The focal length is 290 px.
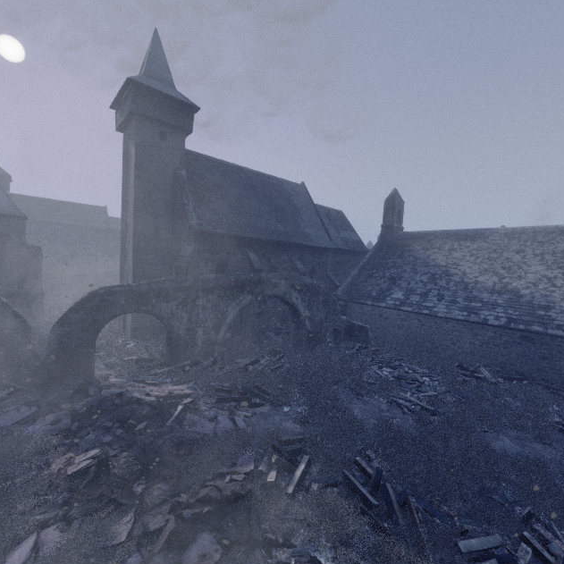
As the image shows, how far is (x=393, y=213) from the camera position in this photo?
26.5 metres

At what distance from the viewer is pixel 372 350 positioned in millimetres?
17864

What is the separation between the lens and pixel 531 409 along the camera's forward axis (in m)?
11.4

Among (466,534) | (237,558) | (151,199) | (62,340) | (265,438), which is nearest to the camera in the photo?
(237,558)

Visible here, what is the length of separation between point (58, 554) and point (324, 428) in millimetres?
6708

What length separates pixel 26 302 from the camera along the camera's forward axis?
19855 mm

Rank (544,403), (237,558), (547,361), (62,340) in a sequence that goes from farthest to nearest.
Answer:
(547,361) > (544,403) > (62,340) > (237,558)

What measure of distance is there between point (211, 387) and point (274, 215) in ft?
49.1

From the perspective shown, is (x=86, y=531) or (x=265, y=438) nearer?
(x=86, y=531)

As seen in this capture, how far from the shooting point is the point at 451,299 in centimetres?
1840

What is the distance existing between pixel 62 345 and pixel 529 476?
49.9ft

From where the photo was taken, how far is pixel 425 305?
753 inches

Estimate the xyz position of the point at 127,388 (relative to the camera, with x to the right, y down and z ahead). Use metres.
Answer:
(-5.87, 4.04, 10.83)

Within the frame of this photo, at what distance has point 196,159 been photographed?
20.8m

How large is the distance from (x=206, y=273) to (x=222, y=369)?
691 centimetres

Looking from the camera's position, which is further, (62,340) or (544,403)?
(544,403)

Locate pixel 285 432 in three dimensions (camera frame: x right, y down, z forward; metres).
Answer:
(0.11, 4.84, 9.19)

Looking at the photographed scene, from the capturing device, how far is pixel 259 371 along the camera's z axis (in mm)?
13470

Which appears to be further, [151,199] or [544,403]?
[151,199]

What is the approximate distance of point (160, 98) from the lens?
17.7 m

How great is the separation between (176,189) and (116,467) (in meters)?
16.3

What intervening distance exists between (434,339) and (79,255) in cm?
3781

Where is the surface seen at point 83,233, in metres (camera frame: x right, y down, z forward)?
(-25.28, -6.15, 36.43)
